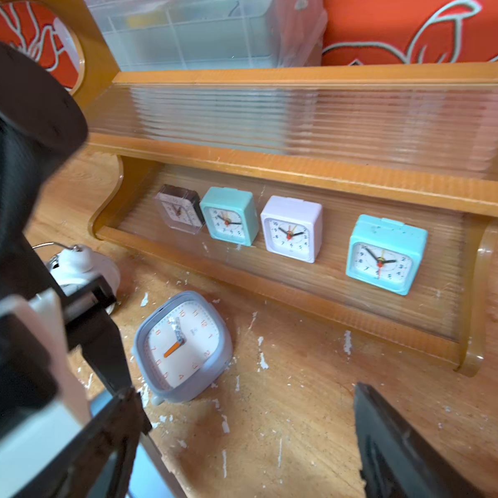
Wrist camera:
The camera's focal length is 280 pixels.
Along the direction of approach, how far does the teal clock near column 388, row 244 lie ahead of the tips, in cm? -> around 16.0 centimetres
Am I to the right of the teal clock near column 388, row 244, meaning I should slide left? Yes or no? -> no
